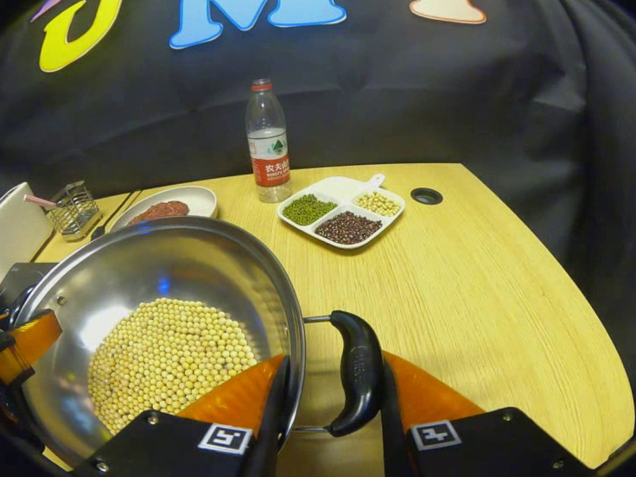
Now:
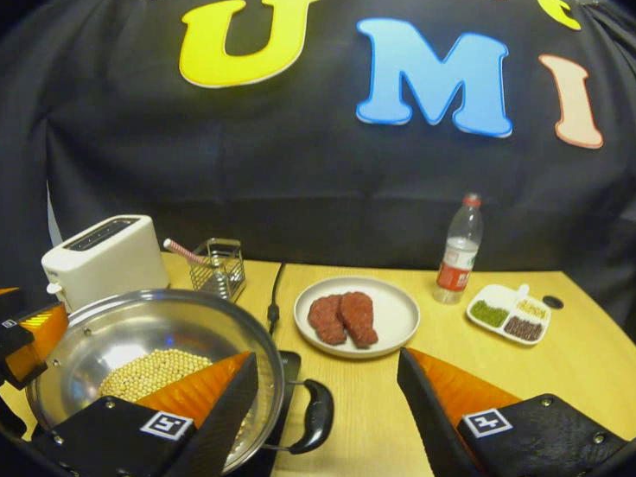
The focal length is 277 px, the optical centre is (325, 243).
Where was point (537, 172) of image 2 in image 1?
[388, 47]
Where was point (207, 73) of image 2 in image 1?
[55, 61]
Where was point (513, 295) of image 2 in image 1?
[357, 188]
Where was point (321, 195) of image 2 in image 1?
[150, 123]
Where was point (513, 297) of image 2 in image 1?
[356, 189]
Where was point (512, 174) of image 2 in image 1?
[349, 54]
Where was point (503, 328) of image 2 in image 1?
[315, 226]
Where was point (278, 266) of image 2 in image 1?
[133, 194]
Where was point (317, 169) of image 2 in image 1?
[142, 101]
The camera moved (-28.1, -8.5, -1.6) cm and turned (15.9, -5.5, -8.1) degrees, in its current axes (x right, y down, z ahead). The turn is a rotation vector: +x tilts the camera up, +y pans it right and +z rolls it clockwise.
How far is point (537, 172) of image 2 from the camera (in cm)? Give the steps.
Same point in image 1: (388, 47)
Lens distortion: too large to triangulate
Depth ~ 47.8 cm
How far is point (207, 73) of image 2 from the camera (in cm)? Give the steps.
Same point in image 1: (55, 61)
Lens distortion: too large to triangulate
Depth ~ 44.9 cm
